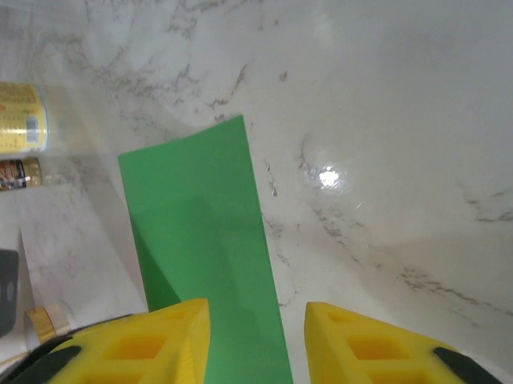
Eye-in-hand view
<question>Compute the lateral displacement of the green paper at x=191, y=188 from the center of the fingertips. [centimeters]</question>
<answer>Left 3.6 cm</answer>
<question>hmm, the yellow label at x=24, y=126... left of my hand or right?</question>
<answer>Left</answer>
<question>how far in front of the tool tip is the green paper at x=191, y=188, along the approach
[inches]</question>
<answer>3.3 in</answer>
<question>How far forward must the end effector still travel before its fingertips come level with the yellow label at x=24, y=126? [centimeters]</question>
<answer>24.3 cm</answer>
